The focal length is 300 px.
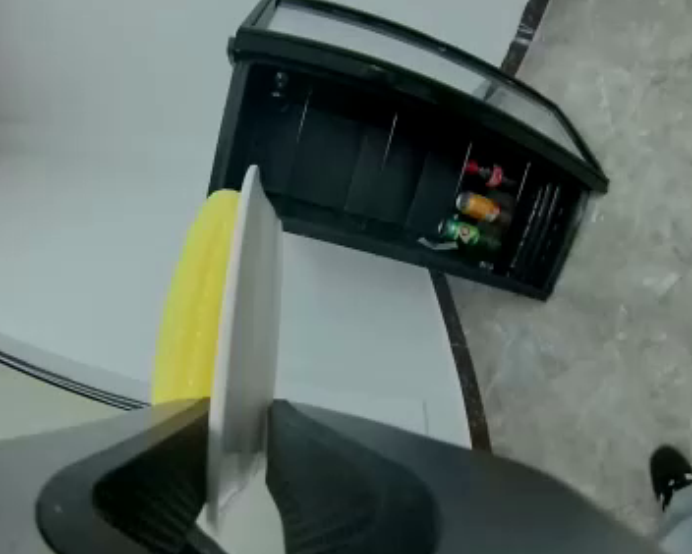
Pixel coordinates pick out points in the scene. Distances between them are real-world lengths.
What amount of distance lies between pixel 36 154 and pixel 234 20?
1.28 metres

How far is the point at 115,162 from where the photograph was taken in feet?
3.60

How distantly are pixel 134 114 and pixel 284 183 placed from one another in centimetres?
83.5

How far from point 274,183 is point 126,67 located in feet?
2.84

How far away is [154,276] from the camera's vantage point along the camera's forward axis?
2.814ft

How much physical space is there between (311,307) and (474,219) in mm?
619

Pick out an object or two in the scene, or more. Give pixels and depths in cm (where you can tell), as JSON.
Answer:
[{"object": "plate", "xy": [250, 319]}, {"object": "corn", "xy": [195, 299]}, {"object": "fridge", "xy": [407, 173], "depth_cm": 96.9}]

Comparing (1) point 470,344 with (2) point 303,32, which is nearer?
(2) point 303,32

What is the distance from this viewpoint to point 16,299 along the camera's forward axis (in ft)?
1.87

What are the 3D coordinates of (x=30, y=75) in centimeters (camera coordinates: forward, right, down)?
(69.8, -141.6, -99.2)

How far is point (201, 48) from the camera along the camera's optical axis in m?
0.86

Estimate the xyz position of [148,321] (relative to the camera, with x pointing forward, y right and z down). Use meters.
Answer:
(0.762, -0.588, 0.146)

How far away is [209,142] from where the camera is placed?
1.14 metres

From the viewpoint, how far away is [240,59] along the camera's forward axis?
509mm

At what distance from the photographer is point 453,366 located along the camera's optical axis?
118.3cm

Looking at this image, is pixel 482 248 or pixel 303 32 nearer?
pixel 303 32

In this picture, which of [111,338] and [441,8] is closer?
[111,338]

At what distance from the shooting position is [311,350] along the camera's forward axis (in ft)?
3.19
